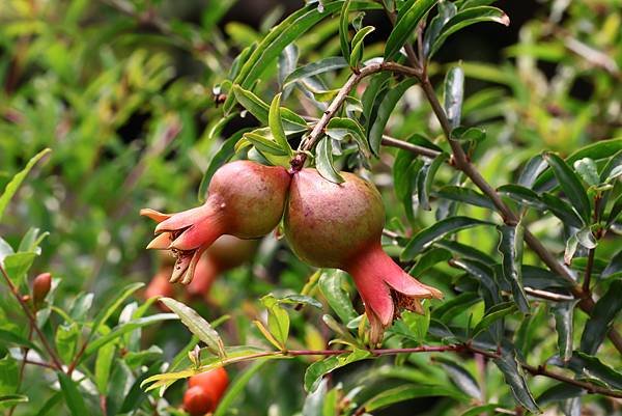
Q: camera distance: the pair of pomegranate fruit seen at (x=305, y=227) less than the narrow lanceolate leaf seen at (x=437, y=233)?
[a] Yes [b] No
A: [a]
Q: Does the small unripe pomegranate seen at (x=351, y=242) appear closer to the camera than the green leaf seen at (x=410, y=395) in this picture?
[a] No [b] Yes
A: [b]
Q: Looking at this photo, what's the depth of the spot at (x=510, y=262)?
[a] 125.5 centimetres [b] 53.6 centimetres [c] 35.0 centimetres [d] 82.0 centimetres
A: [b]
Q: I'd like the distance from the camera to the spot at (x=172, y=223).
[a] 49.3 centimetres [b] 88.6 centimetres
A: [a]
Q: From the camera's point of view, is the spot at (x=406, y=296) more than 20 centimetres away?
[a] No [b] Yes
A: [b]
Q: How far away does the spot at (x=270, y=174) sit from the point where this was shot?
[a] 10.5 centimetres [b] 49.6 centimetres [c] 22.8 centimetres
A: [b]
